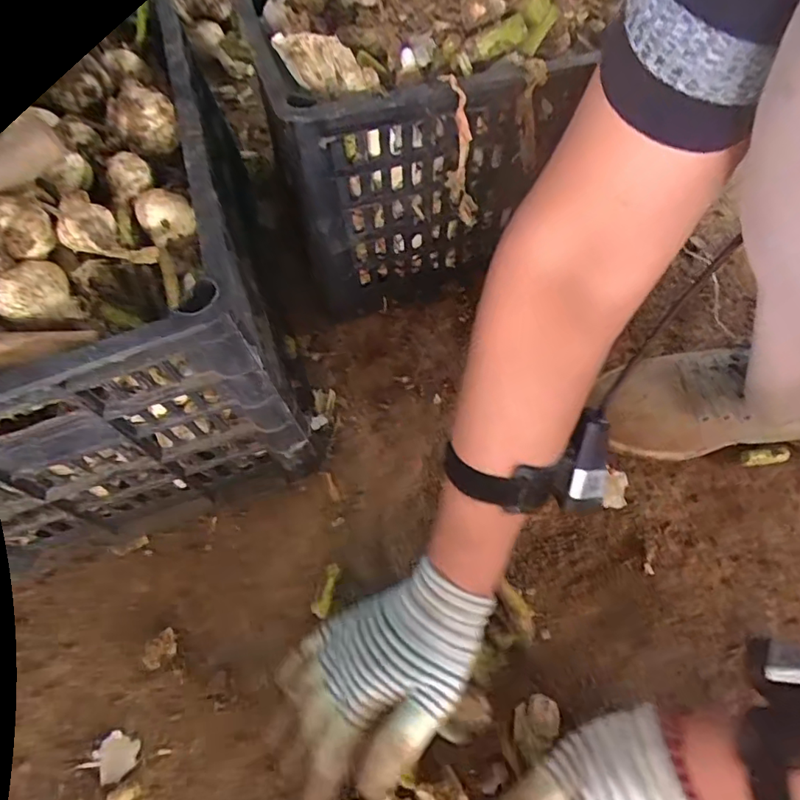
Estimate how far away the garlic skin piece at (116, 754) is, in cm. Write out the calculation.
Edge pixels: (116, 729), (116, 784)
Real span ≈ 3.9 cm
Span in the image = 784 − 729 = 55 px
Focal length ≈ 550 px
Depth = focal length × real span / span in the image = 550 × 3.9 / 55 = 39.0 cm
